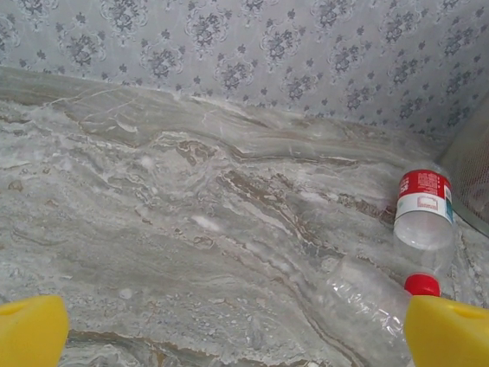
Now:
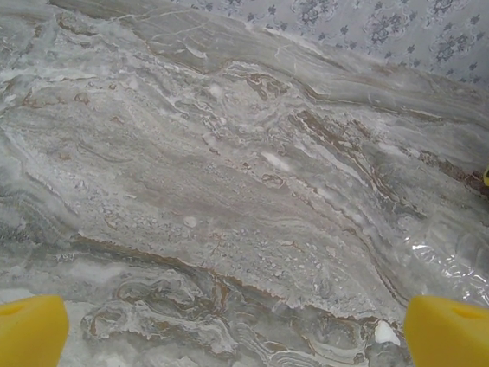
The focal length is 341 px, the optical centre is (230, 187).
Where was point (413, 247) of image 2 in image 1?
[334, 288]
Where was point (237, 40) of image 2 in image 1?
[166, 111]
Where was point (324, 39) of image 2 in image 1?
[248, 100]
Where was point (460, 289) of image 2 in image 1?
[380, 320]
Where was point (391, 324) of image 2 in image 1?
[320, 364]
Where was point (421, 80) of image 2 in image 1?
[337, 128]
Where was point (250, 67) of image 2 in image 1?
[179, 136]
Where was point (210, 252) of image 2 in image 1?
[146, 321]
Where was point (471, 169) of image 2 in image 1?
[384, 205]
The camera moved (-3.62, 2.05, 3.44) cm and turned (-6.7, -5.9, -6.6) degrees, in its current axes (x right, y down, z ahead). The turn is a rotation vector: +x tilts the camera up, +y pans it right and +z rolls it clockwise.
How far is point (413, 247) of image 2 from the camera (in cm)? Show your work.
In image 1: (334, 288)
Lens distortion: small
Corrected for the turn = (334, 288) rotated by (6.7, 5.9, 6.6) degrees = (360, 262)
Disparity in x = 360 - 413 = -53 px
Pixels from centre = 360 - 230 = 130 px
Depth = (focal length * move right - pixels from centre * move ahead) / disparity = (341 * (-3.62) - 130 * 3.44) / (-53) = (-1234.42 - 447.2) / (-53) = -1681.62 / (-53) = 31.7 cm
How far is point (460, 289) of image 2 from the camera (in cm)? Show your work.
In image 1: (380, 320)
Lens distortion: small
Corrected for the turn = (380, 320) rotated by (6.7, 5.9, 6.6) degrees = (402, 299)
Disparity in x = 402 - 460 = -58 px
Pixels from centre = 402 - 230 = 172 px
Depth = (focal length * move right - pixels from centre * move ahead) / disparity = (341 * (-3.62) - 172 * 3.44) / (-58) = (-1234.42 - 591.68) / (-58) = -1826.1 / (-58) = 31.5 cm
